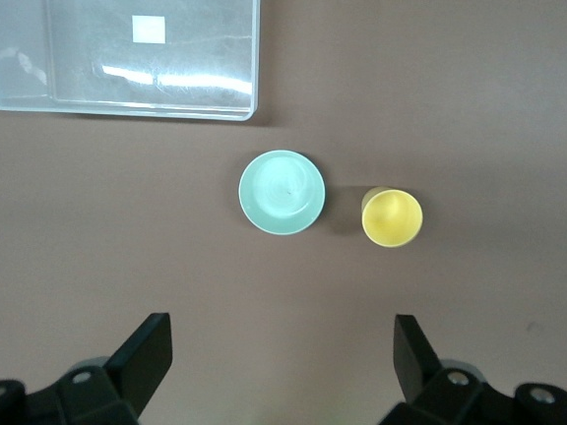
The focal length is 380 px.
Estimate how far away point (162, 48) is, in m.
0.53
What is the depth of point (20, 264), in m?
0.59
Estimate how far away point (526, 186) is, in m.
0.56
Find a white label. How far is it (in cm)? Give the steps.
Location: (149, 29)
Edge pixels: (133, 30), (164, 30)
Apparent span = 164 − 133 = 31 px
Actual span ≈ 4.4 cm
Depth = focal length × actual span / apparent span = 380 × 4.4 / 31 = 53.9 cm
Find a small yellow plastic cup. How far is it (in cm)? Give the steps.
Location: (392, 212)
Edge pixels: (362, 217), (422, 217)
Apparent span = 422 − 362 = 60 px
Actual span ≈ 8.6 cm
Depth = focal length × actual span / apparent span = 380 × 8.6 / 60 = 54.5 cm
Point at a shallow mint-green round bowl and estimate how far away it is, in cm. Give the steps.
Location: (282, 186)
Edge pixels: (238, 192), (324, 192)
Apparent span = 324 − 238 = 86 px
Actual span ≈ 12.2 cm
Depth = focal length × actual span / apparent span = 380 × 12.2 / 86 = 53.9 cm
